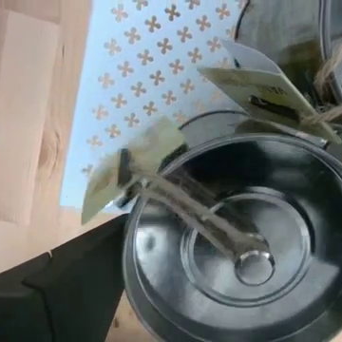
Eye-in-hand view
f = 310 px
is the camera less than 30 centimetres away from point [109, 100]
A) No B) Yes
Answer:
B)
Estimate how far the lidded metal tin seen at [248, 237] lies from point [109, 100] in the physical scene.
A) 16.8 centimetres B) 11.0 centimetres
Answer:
B)
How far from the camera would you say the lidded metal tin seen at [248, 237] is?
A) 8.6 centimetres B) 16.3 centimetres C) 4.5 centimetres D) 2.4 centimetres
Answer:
A)
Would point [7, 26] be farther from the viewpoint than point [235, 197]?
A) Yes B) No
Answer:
A)
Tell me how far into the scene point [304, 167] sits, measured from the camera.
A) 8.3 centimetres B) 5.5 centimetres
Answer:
A)
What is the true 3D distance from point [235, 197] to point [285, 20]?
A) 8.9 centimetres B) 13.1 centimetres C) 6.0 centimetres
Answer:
C)
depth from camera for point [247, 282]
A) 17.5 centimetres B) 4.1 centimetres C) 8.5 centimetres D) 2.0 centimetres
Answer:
C)
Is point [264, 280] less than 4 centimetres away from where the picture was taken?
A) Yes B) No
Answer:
B)
